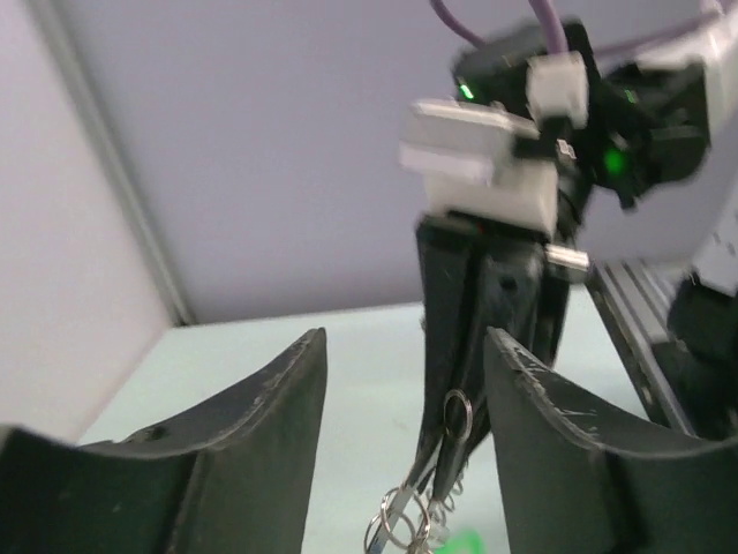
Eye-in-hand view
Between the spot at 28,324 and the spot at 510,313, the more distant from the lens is the spot at 28,324.
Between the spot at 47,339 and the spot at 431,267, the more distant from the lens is the spot at 47,339.
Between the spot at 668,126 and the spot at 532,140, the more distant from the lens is the spot at 668,126.
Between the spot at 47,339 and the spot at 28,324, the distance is 0.033 m.
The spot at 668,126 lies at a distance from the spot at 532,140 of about 0.158 m.
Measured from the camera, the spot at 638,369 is 0.584 m away.
